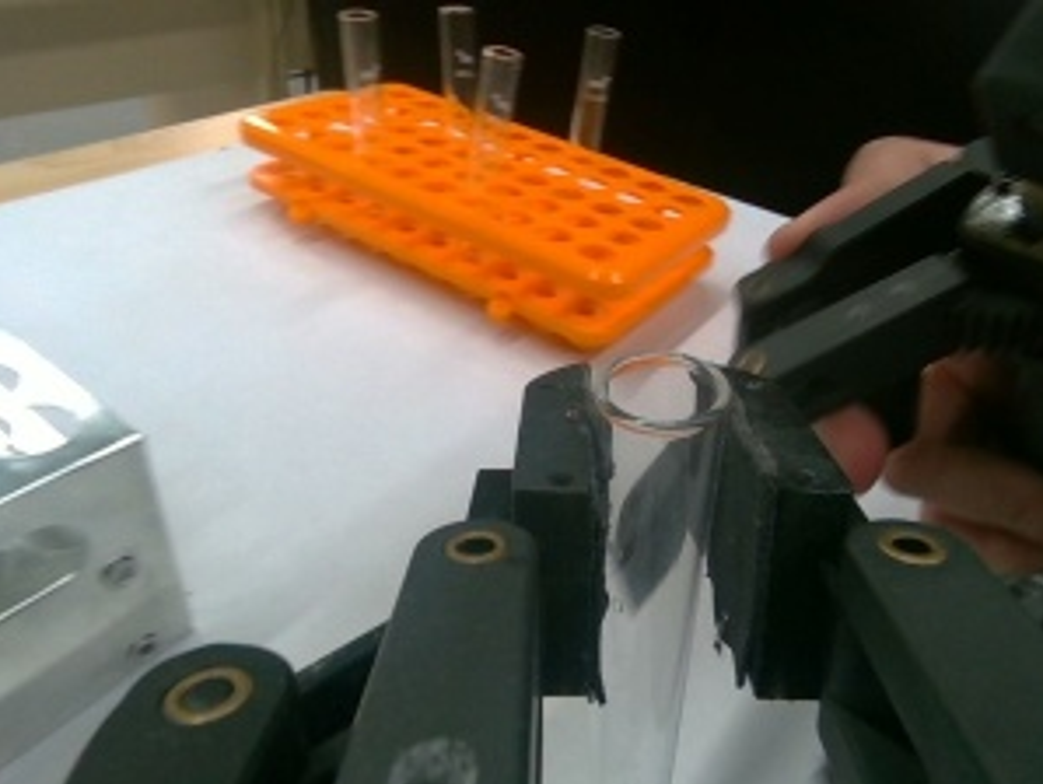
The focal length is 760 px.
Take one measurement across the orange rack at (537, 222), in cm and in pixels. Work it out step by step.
Actual span ≈ 24.4 cm
Edges: (244, 128), (682, 284)
Span in the image = √((682 − 244)² + (284 − 128)²) = 465 px
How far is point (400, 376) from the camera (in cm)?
32.3
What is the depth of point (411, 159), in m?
0.39
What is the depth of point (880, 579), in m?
0.07
